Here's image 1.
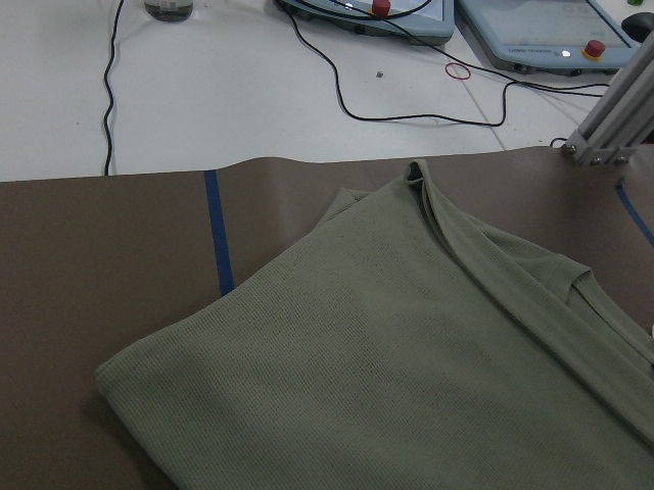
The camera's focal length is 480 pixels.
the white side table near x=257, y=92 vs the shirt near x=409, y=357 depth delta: 302 mm
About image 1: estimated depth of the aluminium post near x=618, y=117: 438 mm
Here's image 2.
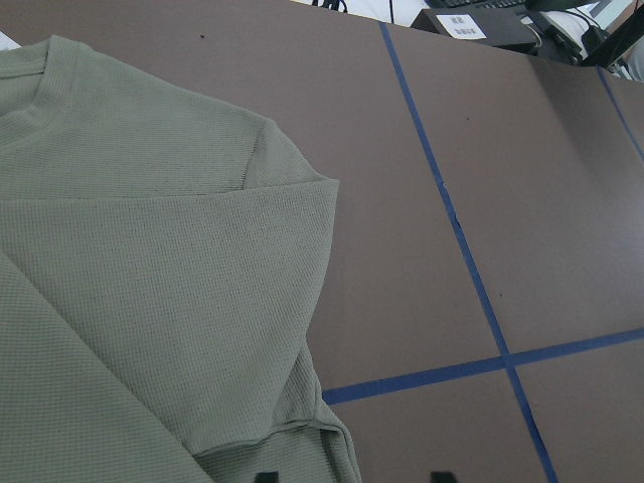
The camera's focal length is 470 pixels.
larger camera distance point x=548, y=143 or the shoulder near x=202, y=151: point x=548, y=143
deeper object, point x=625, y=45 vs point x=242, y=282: point x=625, y=45
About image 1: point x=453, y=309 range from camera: 366 mm
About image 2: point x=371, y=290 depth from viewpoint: 364 mm
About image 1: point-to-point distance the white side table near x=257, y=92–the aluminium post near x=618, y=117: 424 mm
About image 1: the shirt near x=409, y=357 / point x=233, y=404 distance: 124 mm
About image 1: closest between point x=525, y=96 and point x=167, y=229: point x=167, y=229
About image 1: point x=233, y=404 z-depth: 296 mm
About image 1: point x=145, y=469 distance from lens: 269 mm
